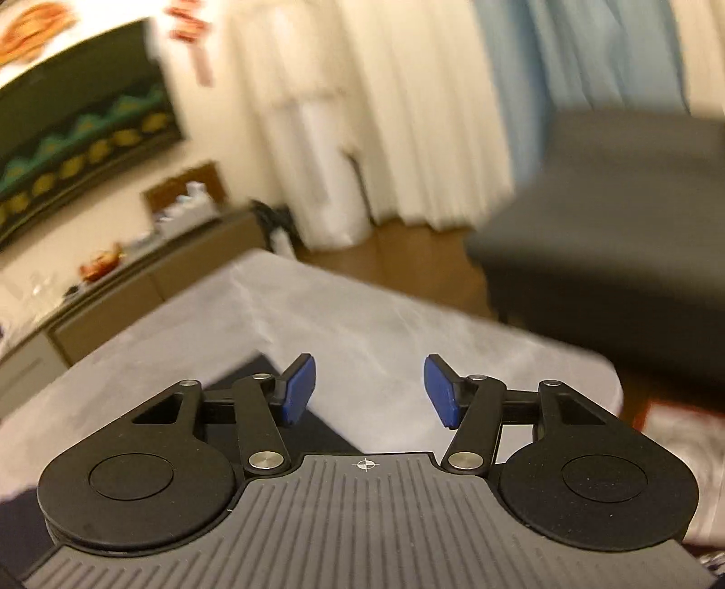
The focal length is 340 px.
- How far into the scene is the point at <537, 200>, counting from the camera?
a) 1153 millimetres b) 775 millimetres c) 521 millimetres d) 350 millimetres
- b
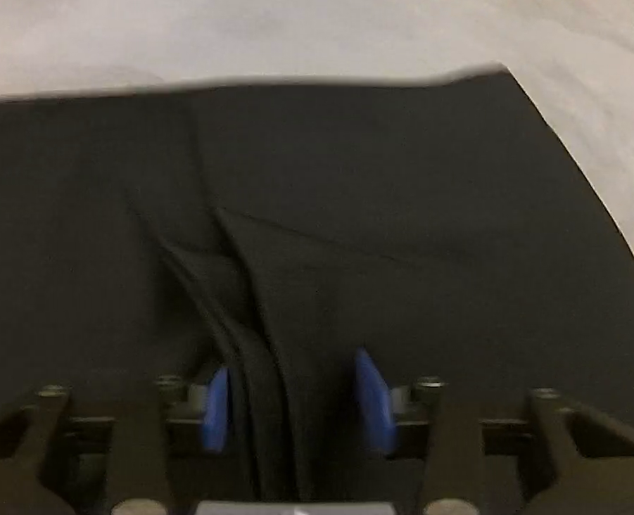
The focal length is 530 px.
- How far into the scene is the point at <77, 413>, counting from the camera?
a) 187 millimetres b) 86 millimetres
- b
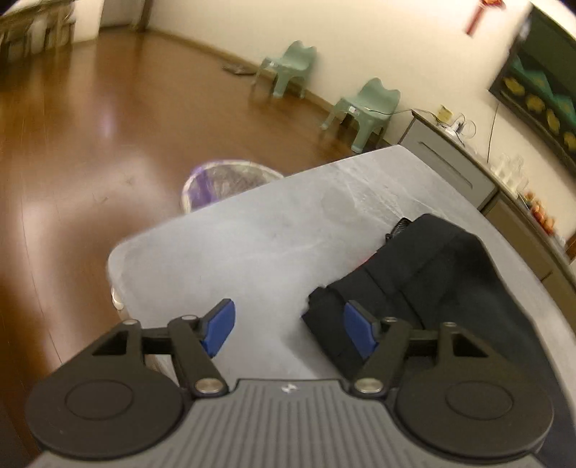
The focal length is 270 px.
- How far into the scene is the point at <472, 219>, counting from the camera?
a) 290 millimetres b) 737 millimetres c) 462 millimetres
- c
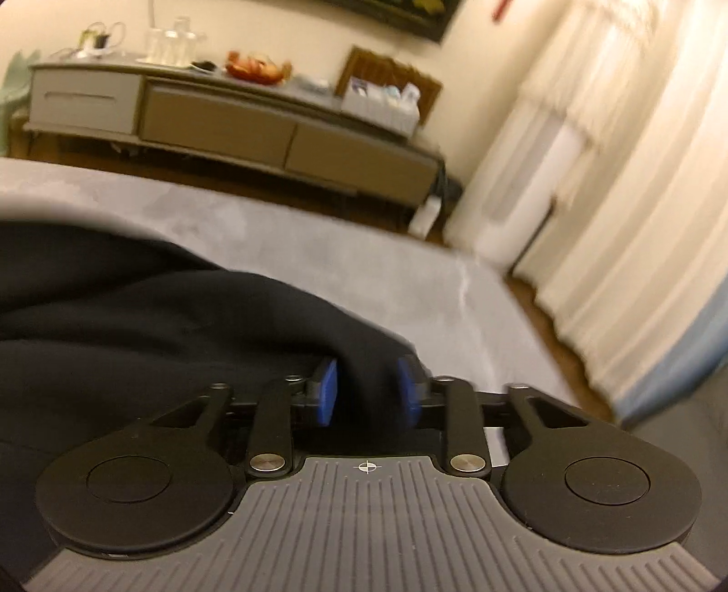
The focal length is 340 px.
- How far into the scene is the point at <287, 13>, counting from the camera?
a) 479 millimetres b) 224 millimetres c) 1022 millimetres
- c
